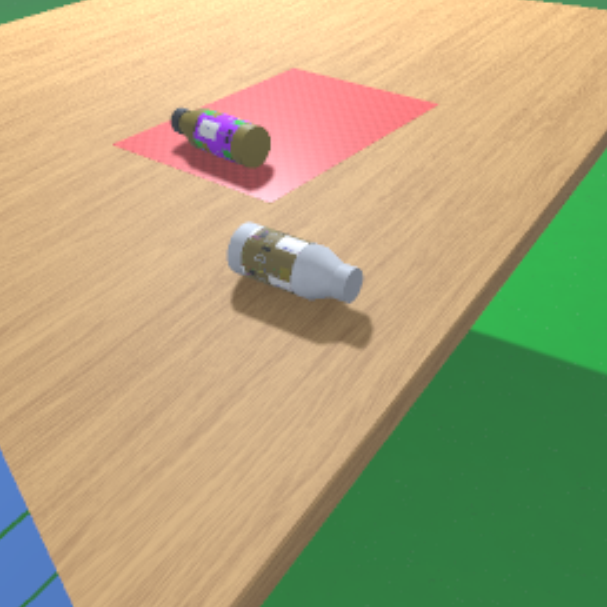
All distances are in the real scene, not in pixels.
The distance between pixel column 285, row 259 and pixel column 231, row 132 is 26.5 centimetres.
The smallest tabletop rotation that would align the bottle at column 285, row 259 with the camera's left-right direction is 36°.
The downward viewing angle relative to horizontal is 36°.
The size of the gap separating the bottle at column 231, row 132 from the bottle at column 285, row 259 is 17.5 centimetres.
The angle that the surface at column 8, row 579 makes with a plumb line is 0°.
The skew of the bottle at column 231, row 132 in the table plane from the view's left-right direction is 42°.
